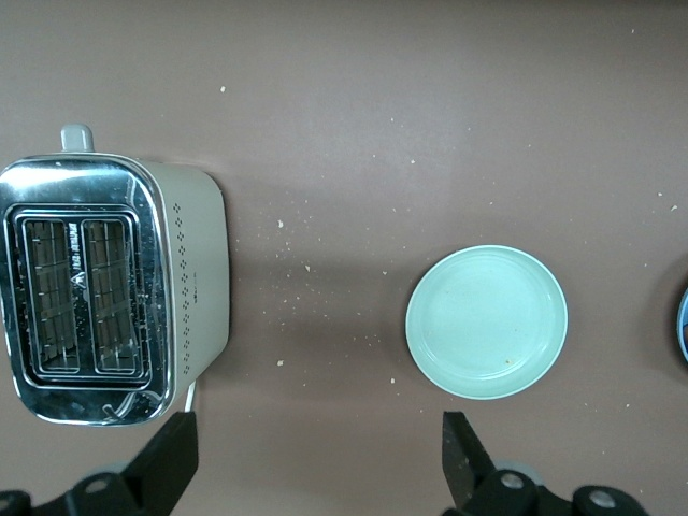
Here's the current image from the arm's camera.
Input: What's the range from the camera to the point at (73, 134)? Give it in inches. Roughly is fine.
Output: About 15in.
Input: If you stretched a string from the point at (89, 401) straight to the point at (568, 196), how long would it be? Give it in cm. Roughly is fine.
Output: About 56cm.
